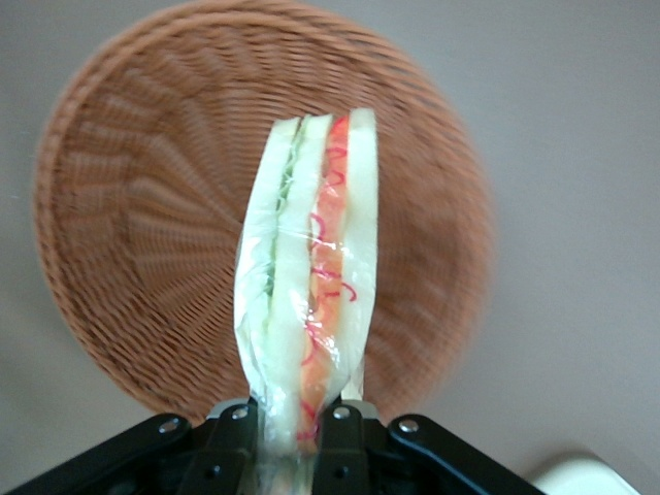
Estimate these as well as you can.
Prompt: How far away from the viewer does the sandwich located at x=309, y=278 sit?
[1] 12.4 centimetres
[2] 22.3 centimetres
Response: [1]

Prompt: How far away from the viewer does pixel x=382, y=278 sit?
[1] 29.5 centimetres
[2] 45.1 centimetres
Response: [1]

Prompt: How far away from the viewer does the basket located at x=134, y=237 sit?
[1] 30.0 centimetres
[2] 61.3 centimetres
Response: [1]

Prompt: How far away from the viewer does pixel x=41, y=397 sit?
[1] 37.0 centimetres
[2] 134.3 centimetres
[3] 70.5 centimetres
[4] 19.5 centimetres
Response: [1]

